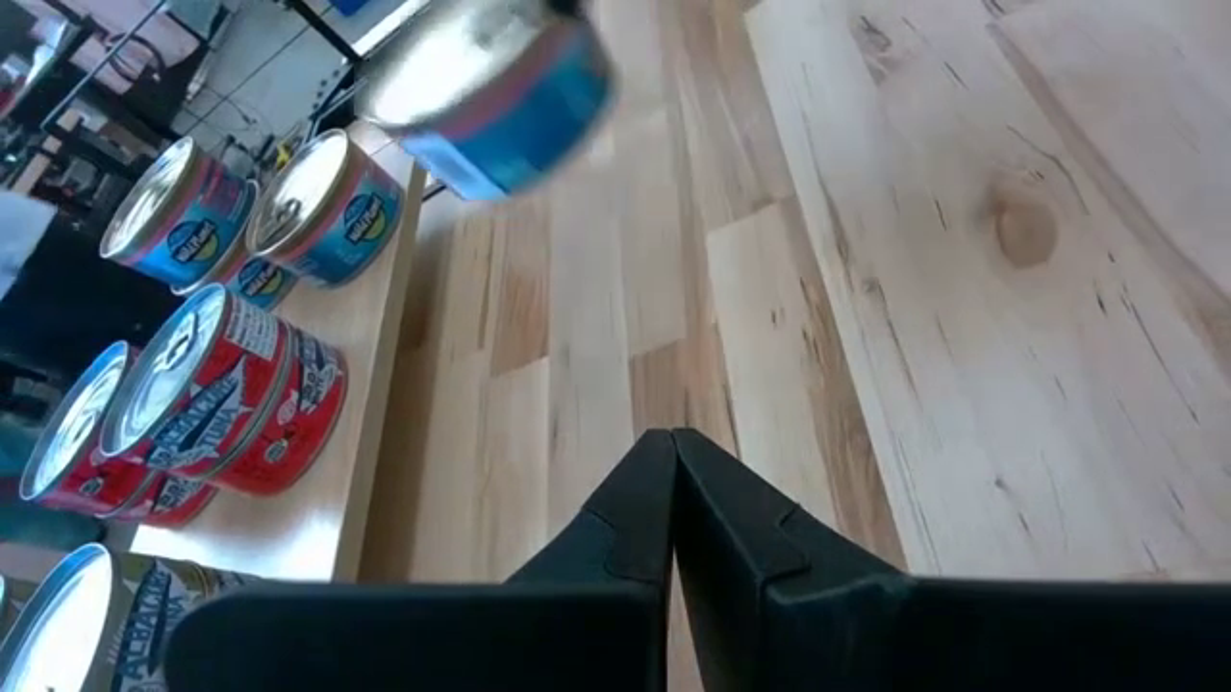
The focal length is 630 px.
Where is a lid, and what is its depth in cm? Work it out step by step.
Location: (160, 181)
Edges: (108, 256), (190, 138)
Size in pixels = sqrt((190 - 108)**2 + (256 - 138)**2) = 144 px
Physical size ~ 8.4 cm
Distance from the camera = focal length * physical size / size in pixels = 630 * 8.4 / 144 = 36.8 cm
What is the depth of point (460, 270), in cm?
38.3
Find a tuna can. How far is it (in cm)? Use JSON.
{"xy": [489, 89], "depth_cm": 18.3}
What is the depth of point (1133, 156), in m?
0.195
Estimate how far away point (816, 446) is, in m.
0.210
